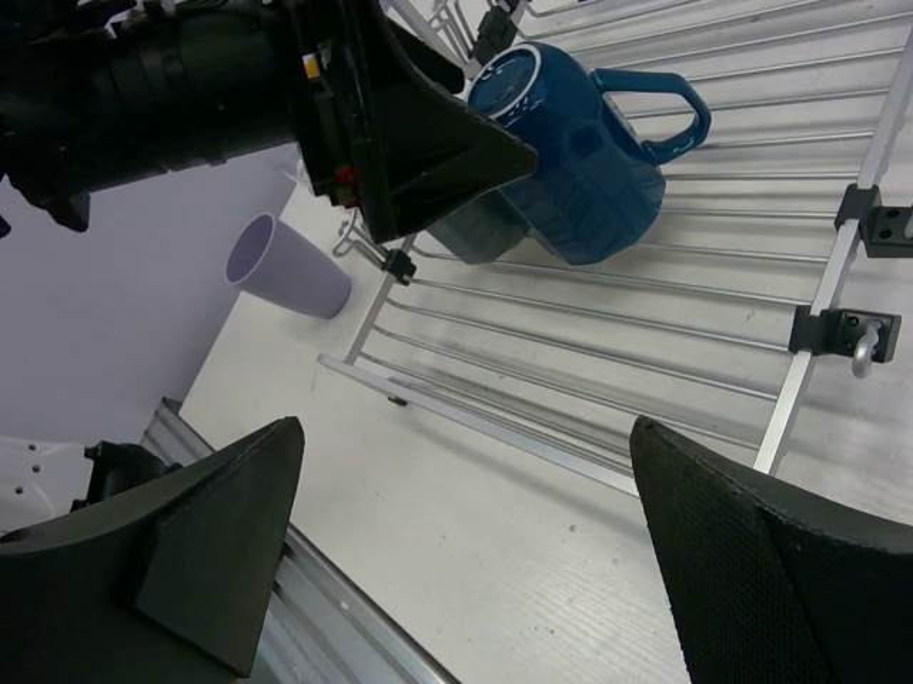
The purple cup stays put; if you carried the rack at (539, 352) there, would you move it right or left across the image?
left
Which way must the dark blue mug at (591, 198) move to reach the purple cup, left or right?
left
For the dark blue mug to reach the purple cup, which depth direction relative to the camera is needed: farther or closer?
farther
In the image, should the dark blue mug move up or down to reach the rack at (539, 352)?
down
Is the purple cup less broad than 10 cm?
yes
